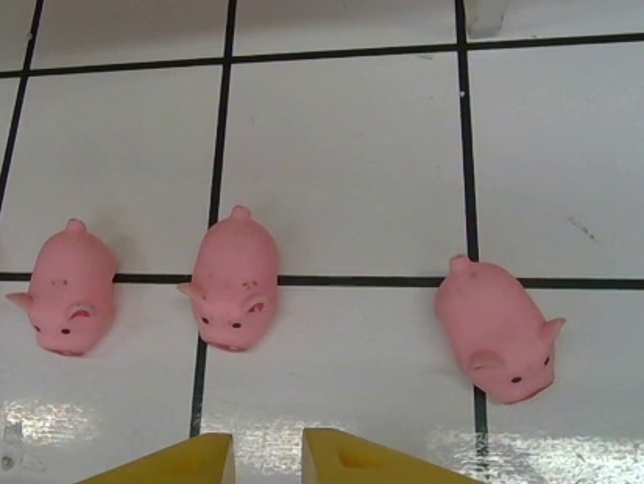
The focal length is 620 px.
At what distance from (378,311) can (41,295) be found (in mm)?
124

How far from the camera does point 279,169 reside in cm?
25.2

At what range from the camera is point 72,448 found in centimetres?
22.3

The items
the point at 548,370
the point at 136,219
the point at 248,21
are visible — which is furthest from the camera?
the point at 248,21

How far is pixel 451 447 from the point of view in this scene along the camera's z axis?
0.701 ft

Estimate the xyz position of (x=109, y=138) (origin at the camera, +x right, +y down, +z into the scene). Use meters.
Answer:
(-0.094, -0.046, 0.264)

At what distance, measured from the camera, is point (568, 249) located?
232mm

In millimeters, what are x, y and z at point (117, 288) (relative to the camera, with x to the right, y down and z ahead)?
(-82, 19, 242)

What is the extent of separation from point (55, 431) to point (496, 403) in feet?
0.531

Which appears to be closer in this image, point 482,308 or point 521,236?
point 482,308

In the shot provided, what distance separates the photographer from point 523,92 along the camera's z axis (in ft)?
0.828

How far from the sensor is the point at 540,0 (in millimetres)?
265

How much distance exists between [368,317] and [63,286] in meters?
0.113

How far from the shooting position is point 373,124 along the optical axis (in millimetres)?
254

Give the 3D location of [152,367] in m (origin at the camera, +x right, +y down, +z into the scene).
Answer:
(-0.065, 0.048, 0.230)

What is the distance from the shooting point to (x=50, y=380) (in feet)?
0.761

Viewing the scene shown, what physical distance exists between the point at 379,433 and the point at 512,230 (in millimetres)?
88

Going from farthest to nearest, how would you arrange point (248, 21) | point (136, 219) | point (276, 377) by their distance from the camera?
point (248, 21) > point (136, 219) > point (276, 377)

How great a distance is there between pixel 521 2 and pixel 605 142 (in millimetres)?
71

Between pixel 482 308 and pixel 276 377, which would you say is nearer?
pixel 482 308

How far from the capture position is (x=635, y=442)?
0.210m

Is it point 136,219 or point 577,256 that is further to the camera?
point 136,219

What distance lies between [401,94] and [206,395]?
0.143 m
